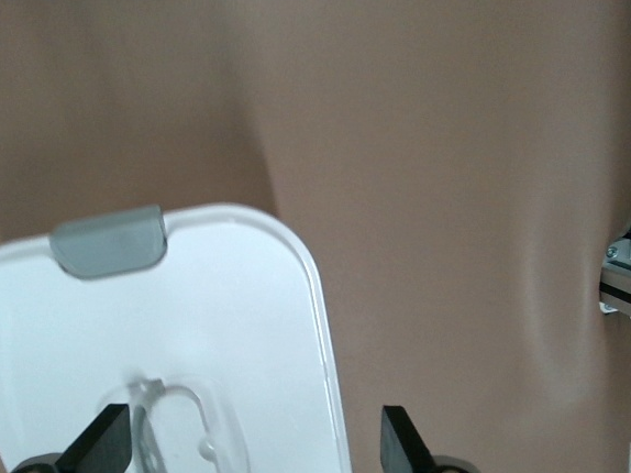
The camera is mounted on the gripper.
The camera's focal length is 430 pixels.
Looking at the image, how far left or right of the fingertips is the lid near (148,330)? My estimate is 2.9 in to the left.
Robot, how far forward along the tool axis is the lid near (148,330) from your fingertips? About 4.1 in.
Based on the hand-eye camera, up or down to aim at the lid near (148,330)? The gripper should go up.
